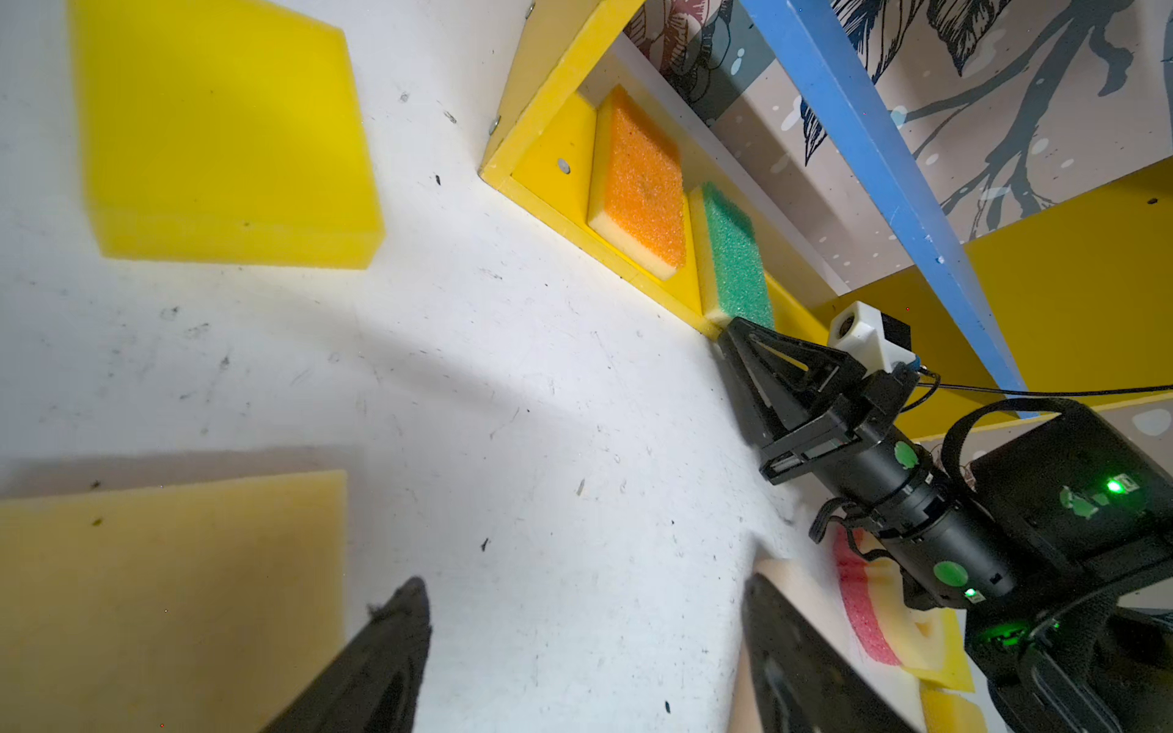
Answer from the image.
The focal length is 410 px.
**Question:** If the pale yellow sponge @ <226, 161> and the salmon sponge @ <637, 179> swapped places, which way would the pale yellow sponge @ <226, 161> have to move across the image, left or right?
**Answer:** right

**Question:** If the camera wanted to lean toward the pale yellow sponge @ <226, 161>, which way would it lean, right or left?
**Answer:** left

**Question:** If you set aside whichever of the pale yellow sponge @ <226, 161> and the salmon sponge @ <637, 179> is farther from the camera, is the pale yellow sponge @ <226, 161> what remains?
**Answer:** yes

